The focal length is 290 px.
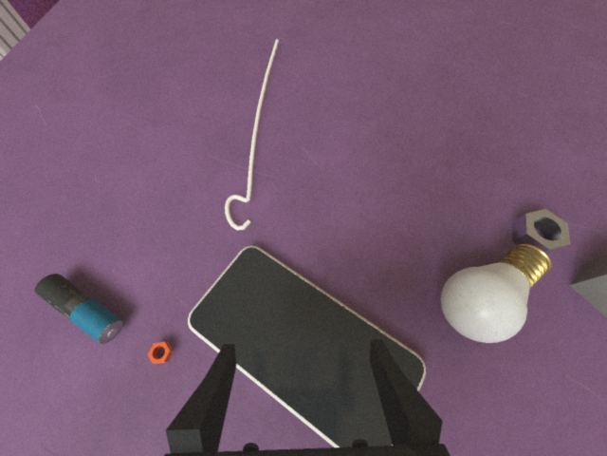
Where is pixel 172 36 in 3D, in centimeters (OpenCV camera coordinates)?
(-16.2, -23.5, 35.3)

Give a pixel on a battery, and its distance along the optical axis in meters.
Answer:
(80, 308), 0.196 meters

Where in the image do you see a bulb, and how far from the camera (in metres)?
[494,294], 0.172 metres

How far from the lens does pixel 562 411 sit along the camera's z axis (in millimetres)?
189

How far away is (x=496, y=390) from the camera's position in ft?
0.634

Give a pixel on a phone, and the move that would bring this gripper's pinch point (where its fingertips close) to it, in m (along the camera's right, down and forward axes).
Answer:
(302, 347), offset (-0.001, 0.019, 0.050)

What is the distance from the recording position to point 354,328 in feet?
0.662

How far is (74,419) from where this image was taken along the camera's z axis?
0.184m

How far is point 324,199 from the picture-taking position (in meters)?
0.256

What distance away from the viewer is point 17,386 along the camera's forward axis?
192 mm

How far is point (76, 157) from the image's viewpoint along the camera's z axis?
273 millimetres

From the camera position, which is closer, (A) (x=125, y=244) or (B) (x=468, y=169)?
(A) (x=125, y=244)

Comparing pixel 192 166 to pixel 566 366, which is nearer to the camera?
pixel 566 366

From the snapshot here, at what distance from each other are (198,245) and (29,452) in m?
0.160

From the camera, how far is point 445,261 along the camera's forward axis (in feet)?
0.761

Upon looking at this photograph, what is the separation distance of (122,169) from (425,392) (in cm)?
31.0

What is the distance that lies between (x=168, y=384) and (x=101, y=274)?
0.335ft

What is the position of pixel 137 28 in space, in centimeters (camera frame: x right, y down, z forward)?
(-20.8, -25.1, 35.9)

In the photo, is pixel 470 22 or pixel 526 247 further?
pixel 470 22

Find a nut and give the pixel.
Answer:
[155,350]

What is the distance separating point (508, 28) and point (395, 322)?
0.409 metres
